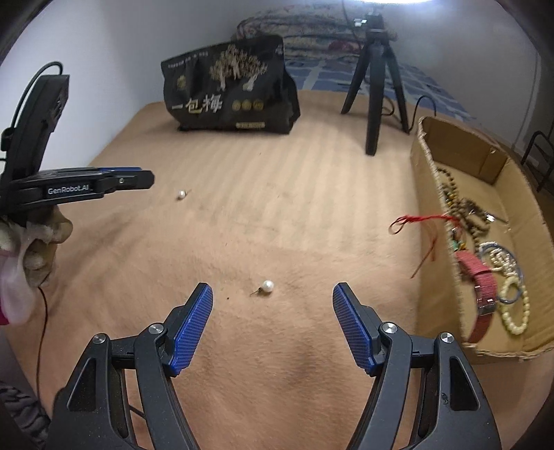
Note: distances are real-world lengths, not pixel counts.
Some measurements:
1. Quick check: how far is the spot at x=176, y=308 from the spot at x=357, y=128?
33.2 centimetres
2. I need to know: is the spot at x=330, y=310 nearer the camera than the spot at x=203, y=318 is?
no
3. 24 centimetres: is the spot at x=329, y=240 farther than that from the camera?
no
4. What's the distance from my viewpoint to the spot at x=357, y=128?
28.8 centimetres
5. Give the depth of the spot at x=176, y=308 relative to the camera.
8.9 centimetres
